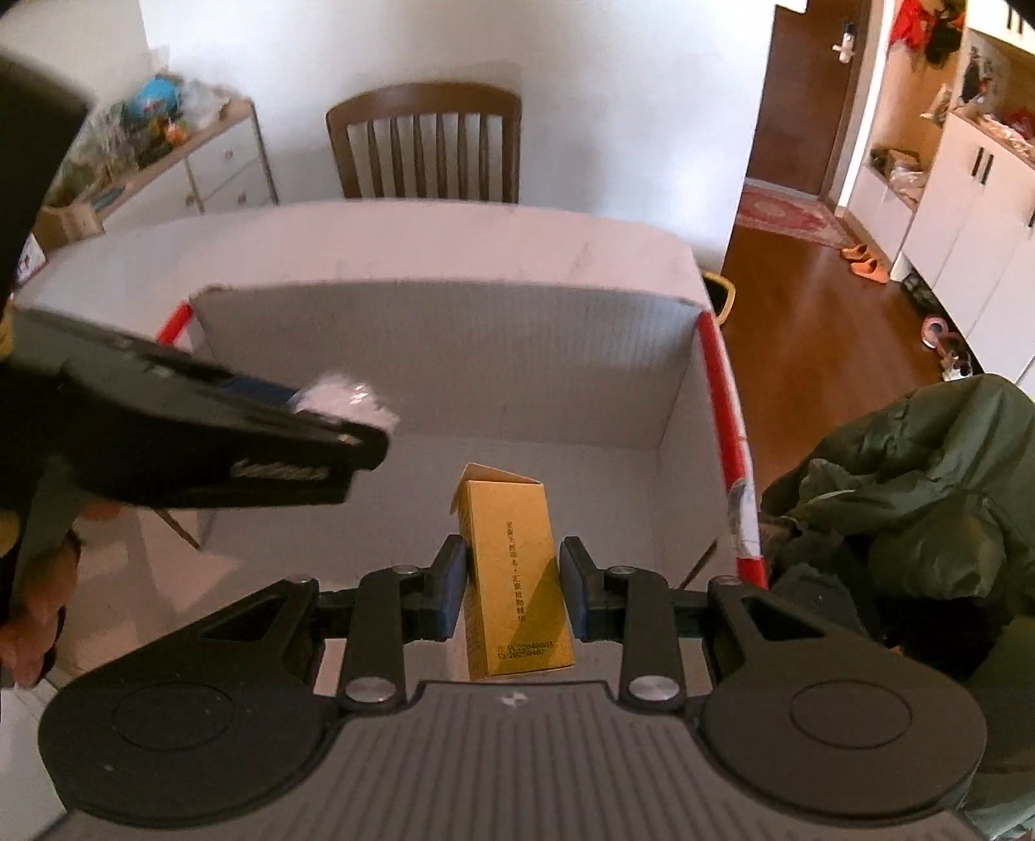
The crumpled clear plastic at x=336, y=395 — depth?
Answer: Estimated at 19.4 centimetres.
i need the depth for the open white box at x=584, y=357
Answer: Looks like 23.7 centimetres.
